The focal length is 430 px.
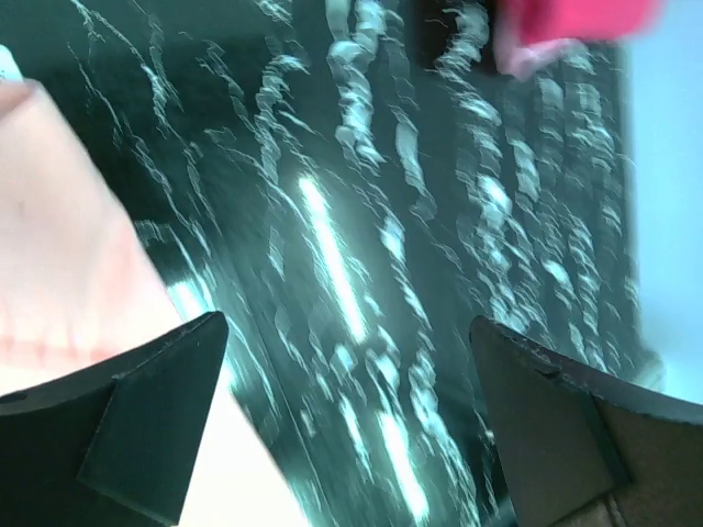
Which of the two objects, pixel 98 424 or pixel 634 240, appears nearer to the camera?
pixel 98 424

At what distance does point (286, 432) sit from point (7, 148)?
9.59 inches

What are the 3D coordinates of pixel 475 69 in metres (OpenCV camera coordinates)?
(0.106, -0.173, 0.371)

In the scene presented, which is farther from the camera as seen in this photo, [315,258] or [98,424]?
[315,258]

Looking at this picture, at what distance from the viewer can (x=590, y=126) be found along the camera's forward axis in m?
0.484

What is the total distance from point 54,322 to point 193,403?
0.156m

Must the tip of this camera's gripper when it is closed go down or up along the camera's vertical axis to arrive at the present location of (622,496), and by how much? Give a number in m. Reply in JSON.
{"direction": "down", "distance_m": 0.017}

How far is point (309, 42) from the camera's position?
0.931 feet

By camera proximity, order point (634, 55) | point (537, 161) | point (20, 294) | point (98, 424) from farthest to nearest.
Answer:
point (634, 55) > point (537, 161) > point (20, 294) > point (98, 424)

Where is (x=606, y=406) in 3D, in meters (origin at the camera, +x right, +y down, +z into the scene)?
(0.043, 0.023, 0.071)

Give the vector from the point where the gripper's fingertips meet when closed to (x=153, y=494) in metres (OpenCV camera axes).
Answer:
(-0.044, 0.032, -0.053)

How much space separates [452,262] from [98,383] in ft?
1.113

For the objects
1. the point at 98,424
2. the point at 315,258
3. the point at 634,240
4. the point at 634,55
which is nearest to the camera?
the point at 98,424

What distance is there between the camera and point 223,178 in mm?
266

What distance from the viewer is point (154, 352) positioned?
10.1cm

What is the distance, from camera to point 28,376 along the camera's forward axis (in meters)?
0.223

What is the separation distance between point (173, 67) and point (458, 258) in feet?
0.893

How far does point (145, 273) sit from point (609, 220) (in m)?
0.534

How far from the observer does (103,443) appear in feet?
0.253

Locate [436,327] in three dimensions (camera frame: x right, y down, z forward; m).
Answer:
(0.076, 0.055, 0.391)

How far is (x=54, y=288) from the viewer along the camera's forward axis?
22.3 centimetres

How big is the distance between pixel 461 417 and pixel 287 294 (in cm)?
24.4

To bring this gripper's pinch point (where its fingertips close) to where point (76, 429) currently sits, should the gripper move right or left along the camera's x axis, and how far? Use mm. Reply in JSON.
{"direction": "left", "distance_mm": 44}

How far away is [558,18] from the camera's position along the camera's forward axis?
35.6 cm

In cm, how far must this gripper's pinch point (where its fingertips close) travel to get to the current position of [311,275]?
16.4

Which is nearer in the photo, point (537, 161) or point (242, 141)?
point (242, 141)

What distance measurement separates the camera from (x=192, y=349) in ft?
0.386
